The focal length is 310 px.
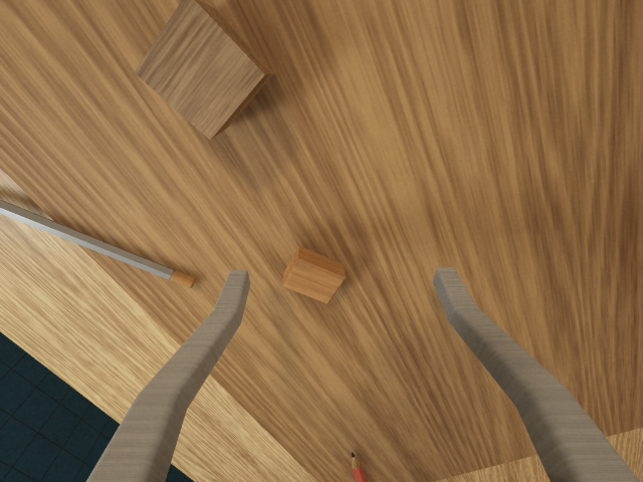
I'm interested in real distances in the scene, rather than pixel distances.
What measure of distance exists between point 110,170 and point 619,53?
9.93 inches

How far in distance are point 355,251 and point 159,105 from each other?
0.128 meters

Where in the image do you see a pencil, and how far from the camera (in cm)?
[94, 244], 17.6 cm

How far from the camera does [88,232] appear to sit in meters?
0.180

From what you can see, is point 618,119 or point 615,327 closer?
point 618,119

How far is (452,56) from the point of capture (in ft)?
0.467

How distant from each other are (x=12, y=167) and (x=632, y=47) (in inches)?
12.00

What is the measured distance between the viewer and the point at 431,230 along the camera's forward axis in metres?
0.186

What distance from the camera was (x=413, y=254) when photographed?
19.3cm

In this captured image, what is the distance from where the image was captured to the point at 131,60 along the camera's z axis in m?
0.140

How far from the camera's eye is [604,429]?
29.3cm

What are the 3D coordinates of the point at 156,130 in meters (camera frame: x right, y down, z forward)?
(-0.081, -0.055, 0.154)

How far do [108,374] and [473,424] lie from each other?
0.311 meters

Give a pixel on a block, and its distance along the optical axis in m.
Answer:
(313, 275), 0.179 m

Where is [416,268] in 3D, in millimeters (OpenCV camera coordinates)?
(60, 18, 199)

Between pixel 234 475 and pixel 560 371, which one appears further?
pixel 234 475

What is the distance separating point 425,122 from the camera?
0.156 meters

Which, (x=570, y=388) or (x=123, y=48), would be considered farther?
(x=570, y=388)

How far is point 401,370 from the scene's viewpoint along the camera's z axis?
0.245m
